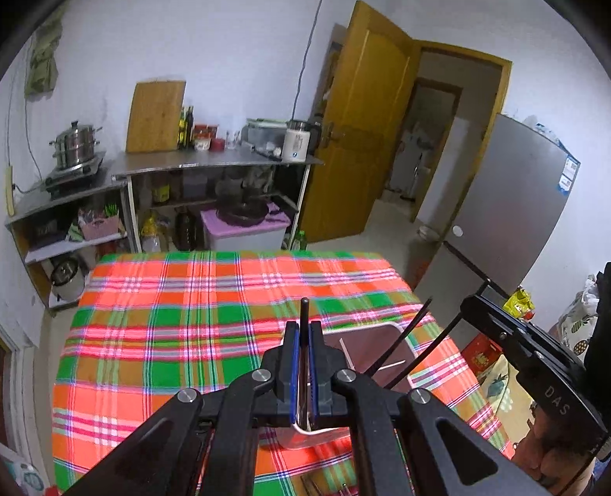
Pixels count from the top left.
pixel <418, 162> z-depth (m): 3.59
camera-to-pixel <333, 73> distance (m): 1.28
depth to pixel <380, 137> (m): 1.73
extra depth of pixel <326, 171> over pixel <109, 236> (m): 0.74
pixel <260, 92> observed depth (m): 1.36
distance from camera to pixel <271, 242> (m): 1.55
